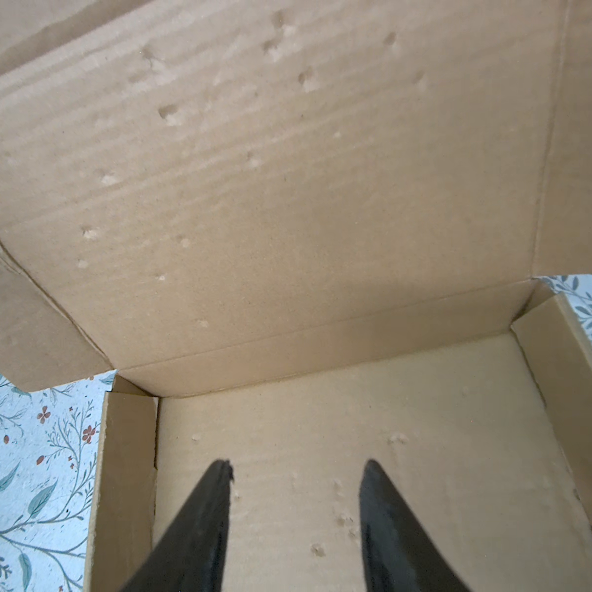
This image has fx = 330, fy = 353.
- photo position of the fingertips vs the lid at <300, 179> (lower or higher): lower
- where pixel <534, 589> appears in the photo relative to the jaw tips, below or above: below
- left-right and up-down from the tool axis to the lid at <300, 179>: 0.4 centimetres right, then 6.3 centimetres up
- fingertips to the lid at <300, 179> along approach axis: 8.2 centimetres
